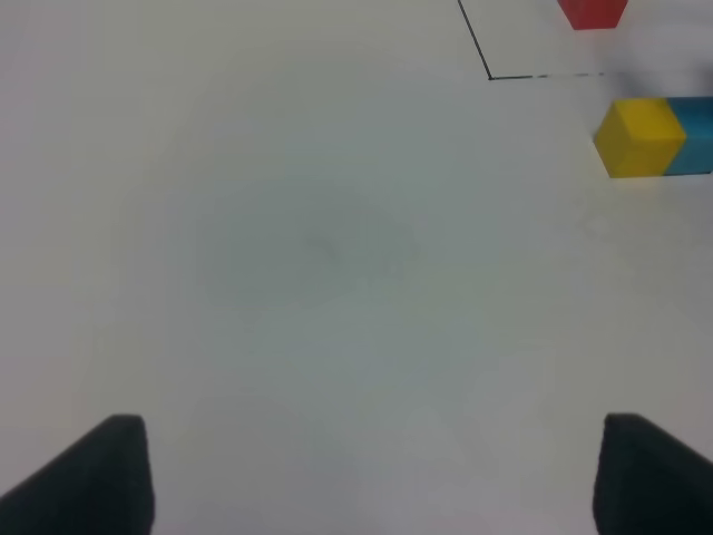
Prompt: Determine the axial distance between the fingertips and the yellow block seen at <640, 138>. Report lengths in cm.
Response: around 33.0 cm

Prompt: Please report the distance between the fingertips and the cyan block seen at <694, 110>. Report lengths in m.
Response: around 0.406 m

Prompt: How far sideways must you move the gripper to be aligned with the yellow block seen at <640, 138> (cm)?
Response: right: 17.5 cm

